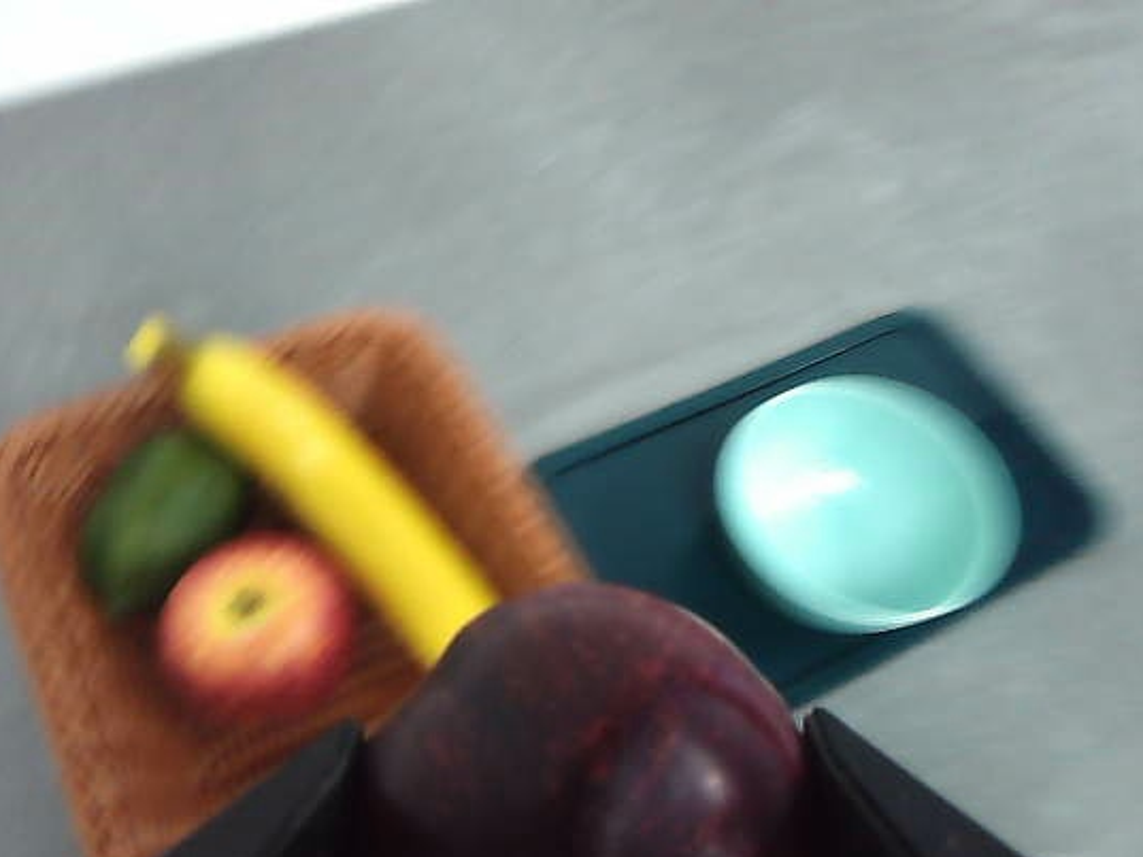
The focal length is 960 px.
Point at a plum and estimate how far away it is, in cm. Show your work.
Pixel: (586, 819)
Endpoints: (365, 801), (803, 801)
Span in the image = 803 − 365 = 438 px
Physical span ≈ 4.8 cm
Distance from the camera = focal length × physical span ÷ span in the image = 960 × 4.8 ÷ 438 = 10.5 cm
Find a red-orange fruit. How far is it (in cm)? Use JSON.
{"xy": [254, 622], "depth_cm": 35.0}
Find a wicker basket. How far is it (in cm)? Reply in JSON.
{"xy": [96, 743], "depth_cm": 34.6}
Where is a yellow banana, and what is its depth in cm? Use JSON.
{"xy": [328, 492], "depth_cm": 39.7}
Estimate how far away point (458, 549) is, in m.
0.432
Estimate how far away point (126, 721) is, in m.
0.368
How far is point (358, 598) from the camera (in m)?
0.414
